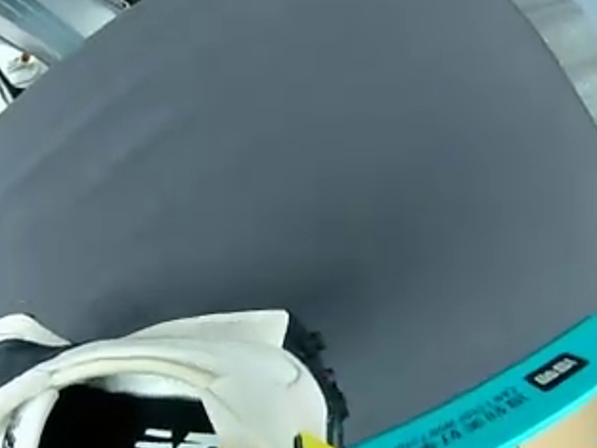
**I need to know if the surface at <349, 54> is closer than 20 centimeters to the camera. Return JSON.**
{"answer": false}

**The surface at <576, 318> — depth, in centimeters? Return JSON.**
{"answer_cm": 37.8}

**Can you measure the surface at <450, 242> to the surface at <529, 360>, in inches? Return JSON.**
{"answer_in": 6.2}

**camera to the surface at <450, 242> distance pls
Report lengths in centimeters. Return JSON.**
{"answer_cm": 40.9}

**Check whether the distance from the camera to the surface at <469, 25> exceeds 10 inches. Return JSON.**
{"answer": true}

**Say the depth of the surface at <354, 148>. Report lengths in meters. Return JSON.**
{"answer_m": 0.435}

